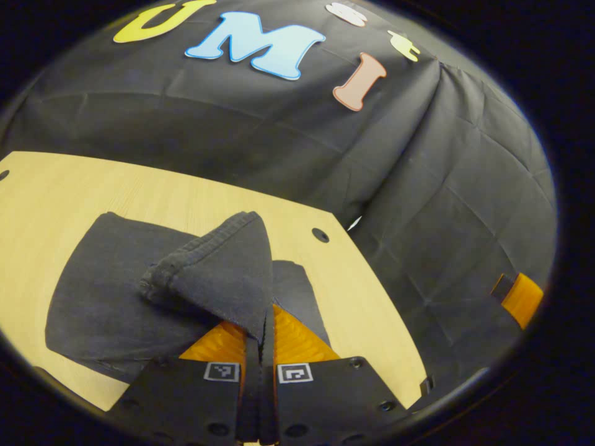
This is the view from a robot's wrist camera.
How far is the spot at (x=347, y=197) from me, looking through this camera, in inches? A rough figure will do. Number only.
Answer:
36
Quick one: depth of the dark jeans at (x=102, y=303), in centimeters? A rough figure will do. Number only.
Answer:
11
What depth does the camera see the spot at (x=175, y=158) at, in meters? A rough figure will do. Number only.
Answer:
0.52
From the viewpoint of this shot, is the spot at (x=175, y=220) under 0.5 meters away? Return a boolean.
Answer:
true
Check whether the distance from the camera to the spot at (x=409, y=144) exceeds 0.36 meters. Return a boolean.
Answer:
true
